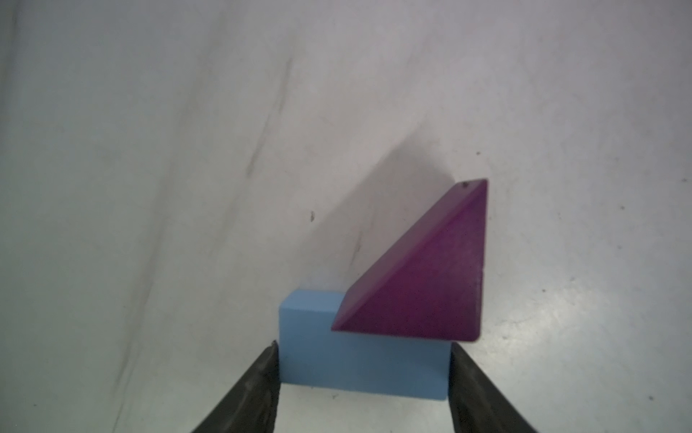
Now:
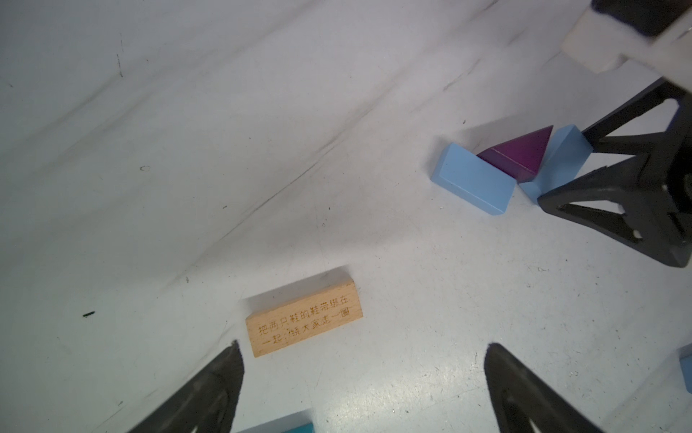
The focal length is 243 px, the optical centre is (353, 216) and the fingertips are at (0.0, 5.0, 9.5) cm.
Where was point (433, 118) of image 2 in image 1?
[254, 240]
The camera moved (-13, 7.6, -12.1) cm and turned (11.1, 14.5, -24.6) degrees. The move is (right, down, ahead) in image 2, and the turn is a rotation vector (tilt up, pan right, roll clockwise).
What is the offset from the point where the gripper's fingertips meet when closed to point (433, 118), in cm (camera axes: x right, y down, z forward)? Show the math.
Same point in image 1: (254, 240)
Lens distortion: small
Corrected for the turn = (254, 240) rotated by (-11.1, -14.5, 24.6) degrees = (158, 228)
Disparity in x = 158 − 433 = -275 px
Pixels from centre = 158 − 353 = -195 px
Depth = (focal length × move right − pixels from centre × move ahead) / disparity = (243 × (-13) − (-195) × (-12.1)) / (-275) = (-3159 − 2359.5) / (-275) = -5518.5 / (-275) = 20.1 cm
Right of the camera ≈ 6.7 cm
Down from the camera ≈ -7.6 cm
Offset = (right, down, depth) − fingertips = (6.7, -7.6, 20.1) − (0.0, 5.0, 9.5) = (6.7, -12.6, 10.6) cm
Between the fingers? no
